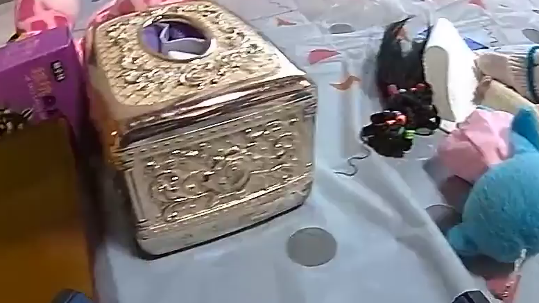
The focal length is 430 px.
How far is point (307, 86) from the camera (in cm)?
23.2
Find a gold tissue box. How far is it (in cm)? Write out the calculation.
Pixel: (209, 138)
Endpoints: (104, 150), (307, 77)
Size in the image = sqrt((307 - 104)^2 + (150 - 77)^2) = 216 px
True size ≈ 11.5 cm
Depth = focal length * true size / size in the image = 430 * 11.5 / 216 = 22.9 cm
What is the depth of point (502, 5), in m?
0.527
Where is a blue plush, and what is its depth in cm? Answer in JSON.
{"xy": [522, 204], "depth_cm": 20.1}
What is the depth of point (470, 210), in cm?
23.1
